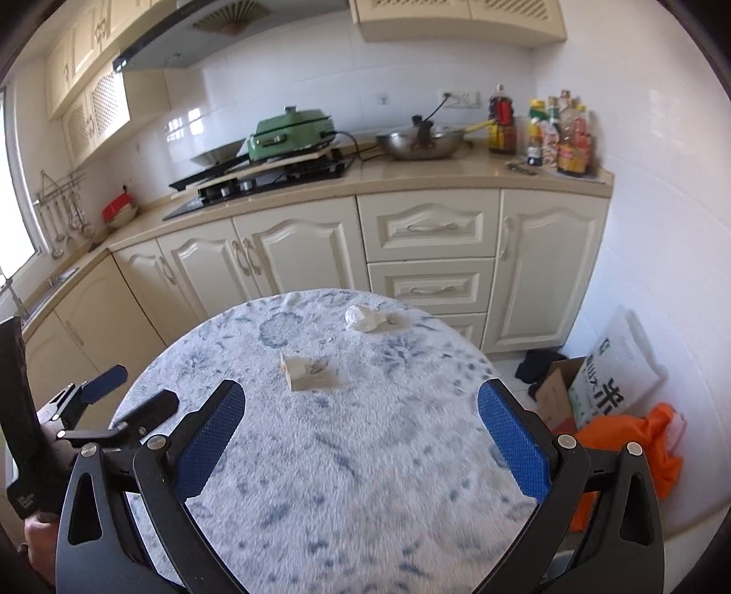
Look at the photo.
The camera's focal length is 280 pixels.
How much distance separates the camera from the green cooker at [293, 130]? [inches] Answer in a sentence.
Relative to the camera, the green cooker at [293, 130] sits at a depth of 28.1 inches.

what is the distance from camera to the steel wok at [423, 144] minus the distance to the tissue at [363, 319]
[inches] Answer in a sentence.
The steel wok at [423, 144] is farther from the camera than the tissue at [363, 319] by 15.3 inches.

Which is at a greater distance from the camera, the cream cabinets at [430, 256] or the wrapper at [307, 369]? Answer in a sentence.
Comparing how far the cream cabinets at [430, 256] and the wrapper at [307, 369] are from the camera, the farther is the cream cabinets.

Is the cardboard box at [555, 388] less than 16 inches away from where the picture was taken?
No.

Tell me the distance from the viewpoint to pixel [496, 514]. [inches] Answer in a sentence.
From where the picture was taken, pixel [496, 514] is about 6.7 inches away.

Distance of the cream cabinets at [430, 256] relative to the tissue at [363, 319]? [inches] Answer in a sentence.
The cream cabinets at [430, 256] lies at a distance from the tissue at [363, 319] of about 20.4 inches.

